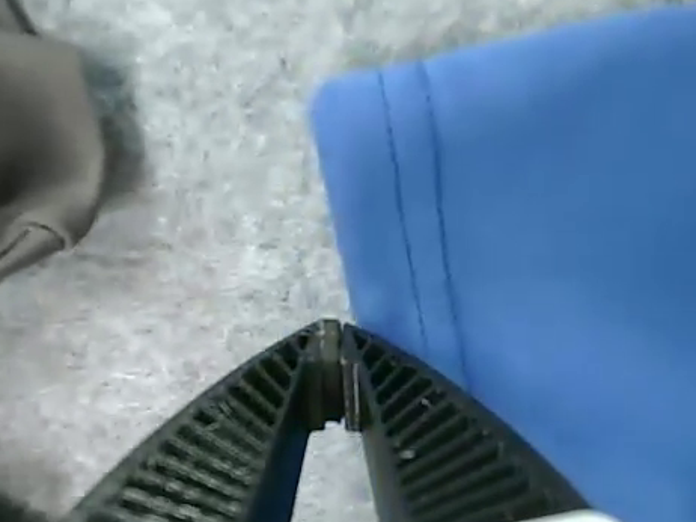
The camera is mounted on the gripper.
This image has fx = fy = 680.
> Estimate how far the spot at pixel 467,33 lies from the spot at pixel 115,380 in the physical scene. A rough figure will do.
Best guess: 10 centimeters.
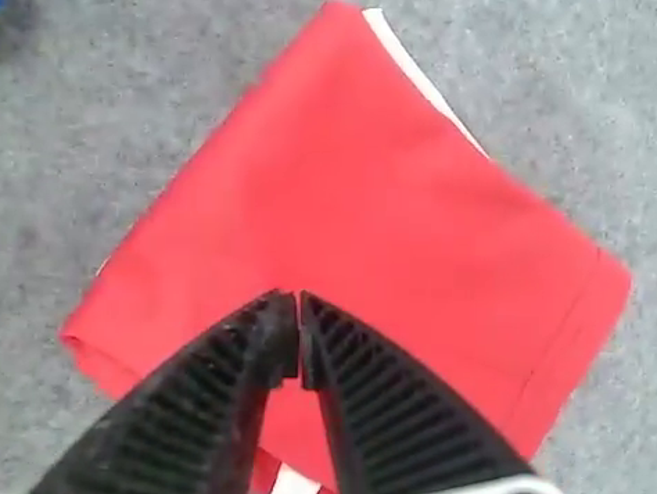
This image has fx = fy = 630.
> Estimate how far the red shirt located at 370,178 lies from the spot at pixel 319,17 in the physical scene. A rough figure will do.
Best guess: 6 centimeters.
